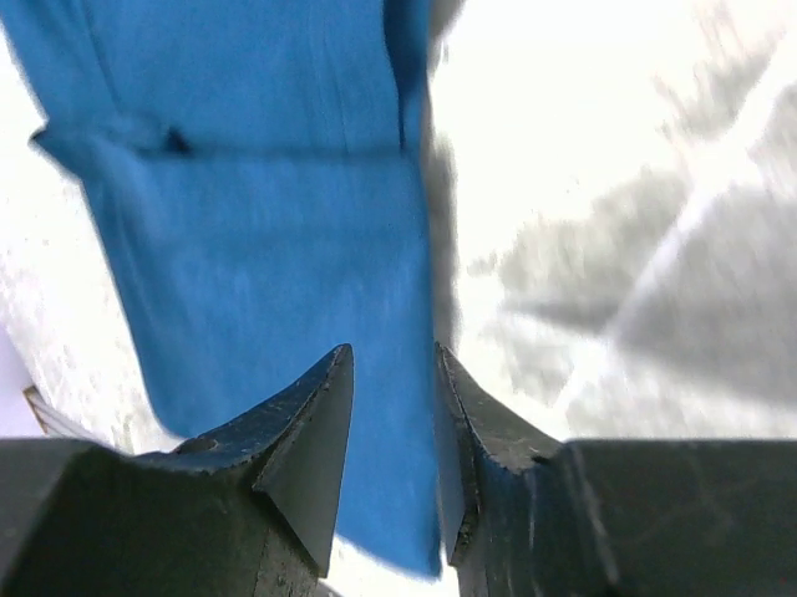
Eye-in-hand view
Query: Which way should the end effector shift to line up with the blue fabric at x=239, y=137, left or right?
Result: Left
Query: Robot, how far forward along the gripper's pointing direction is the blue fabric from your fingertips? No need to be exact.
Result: 76mm
